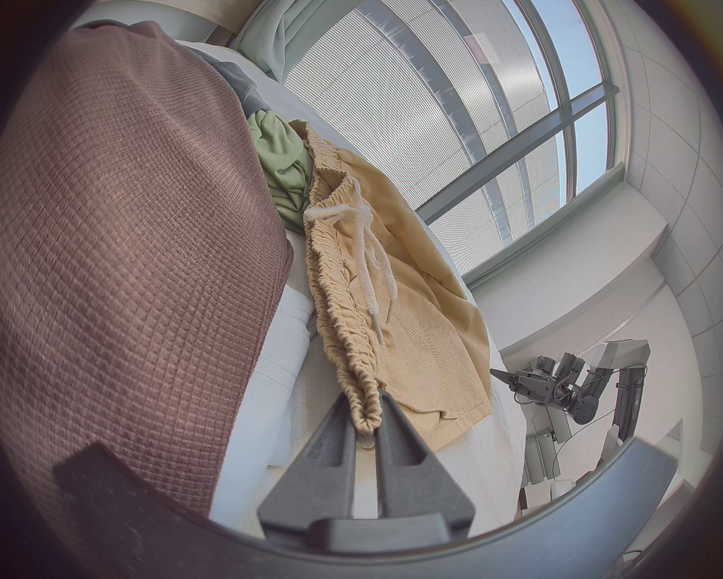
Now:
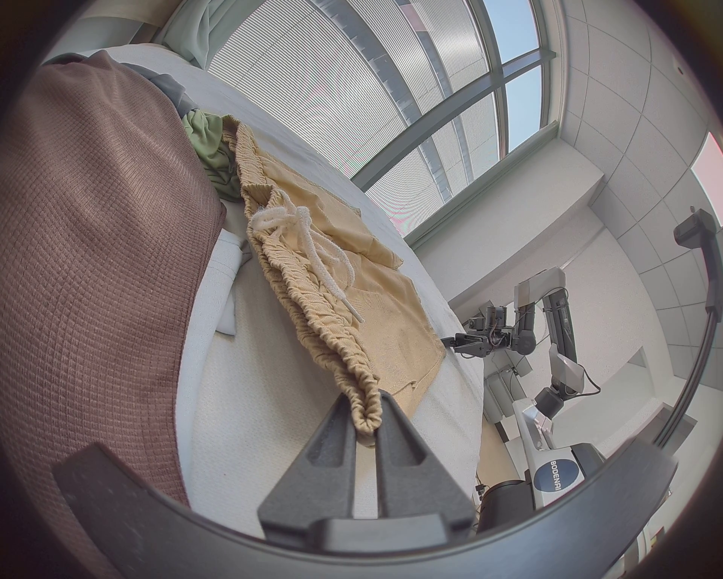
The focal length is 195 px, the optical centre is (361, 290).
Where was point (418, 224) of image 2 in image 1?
[476, 265]
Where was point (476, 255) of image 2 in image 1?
[533, 304]
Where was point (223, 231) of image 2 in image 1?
[288, 289]
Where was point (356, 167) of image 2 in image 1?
[419, 199]
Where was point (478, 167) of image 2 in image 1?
[540, 207]
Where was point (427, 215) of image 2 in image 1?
[486, 256]
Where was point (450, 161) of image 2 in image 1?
[514, 201]
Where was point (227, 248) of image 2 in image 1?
[293, 322]
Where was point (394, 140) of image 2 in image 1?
[459, 176]
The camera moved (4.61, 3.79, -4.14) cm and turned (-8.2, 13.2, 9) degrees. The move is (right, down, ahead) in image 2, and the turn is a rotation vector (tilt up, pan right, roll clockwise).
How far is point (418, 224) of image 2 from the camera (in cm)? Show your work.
In image 1: (476, 265)
Lens distortion: too large to triangulate
Estimated depth ~ 219.0 cm
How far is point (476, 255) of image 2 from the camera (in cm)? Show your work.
In image 1: (533, 304)
Lens distortion: too large to triangulate
Estimated depth ~ 196.6 cm
